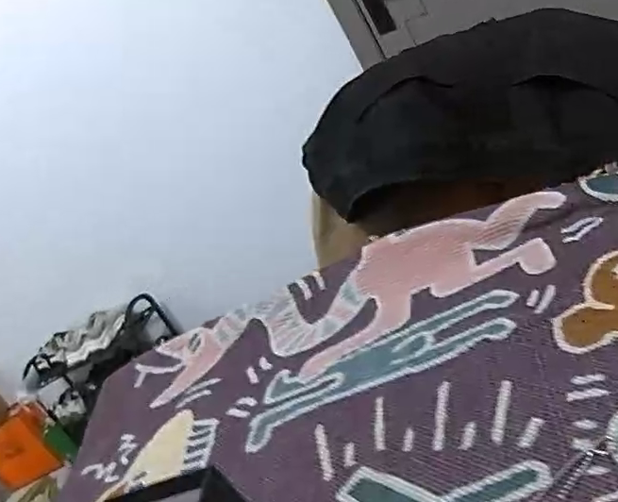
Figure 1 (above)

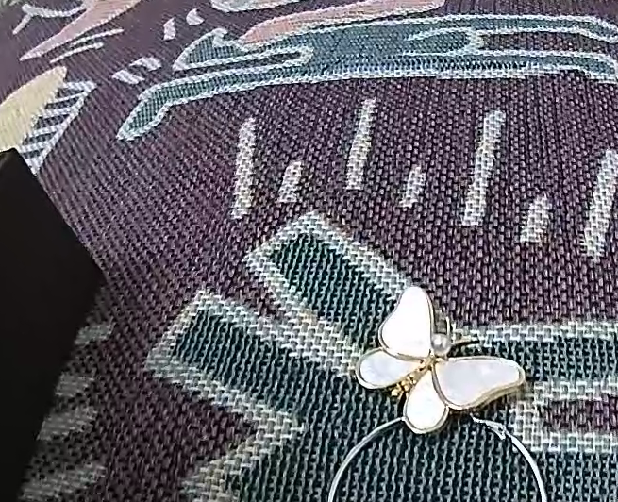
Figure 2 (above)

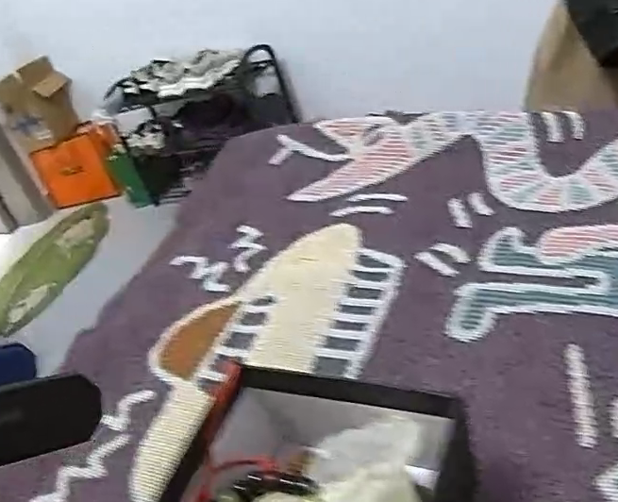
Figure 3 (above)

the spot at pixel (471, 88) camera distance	170 centimeters
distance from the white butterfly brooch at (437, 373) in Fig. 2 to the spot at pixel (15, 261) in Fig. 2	12 centimeters
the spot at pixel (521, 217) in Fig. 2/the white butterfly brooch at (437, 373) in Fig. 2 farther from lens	the spot at pixel (521, 217) in Fig. 2
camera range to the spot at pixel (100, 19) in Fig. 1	170 centimeters
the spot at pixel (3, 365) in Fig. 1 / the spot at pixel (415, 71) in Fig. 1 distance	231 centimeters
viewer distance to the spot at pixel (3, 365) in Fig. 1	233 centimeters
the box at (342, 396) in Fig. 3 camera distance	22 centimeters
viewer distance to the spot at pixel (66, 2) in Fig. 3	201 centimeters
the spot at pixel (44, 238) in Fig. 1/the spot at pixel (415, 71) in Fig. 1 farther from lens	the spot at pixel (44, 238) in Fig. 1
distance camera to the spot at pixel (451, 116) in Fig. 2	21 centimeters
